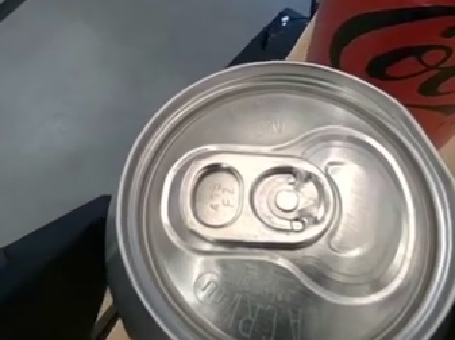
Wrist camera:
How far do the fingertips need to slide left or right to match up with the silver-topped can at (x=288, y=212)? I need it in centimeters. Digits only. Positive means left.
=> -0.4
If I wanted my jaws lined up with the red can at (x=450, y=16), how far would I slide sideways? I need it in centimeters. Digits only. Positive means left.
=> -4.8
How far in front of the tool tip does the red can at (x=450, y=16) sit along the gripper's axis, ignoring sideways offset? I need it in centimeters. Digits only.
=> 1.1
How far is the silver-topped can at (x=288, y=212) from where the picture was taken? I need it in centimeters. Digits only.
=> 7.3
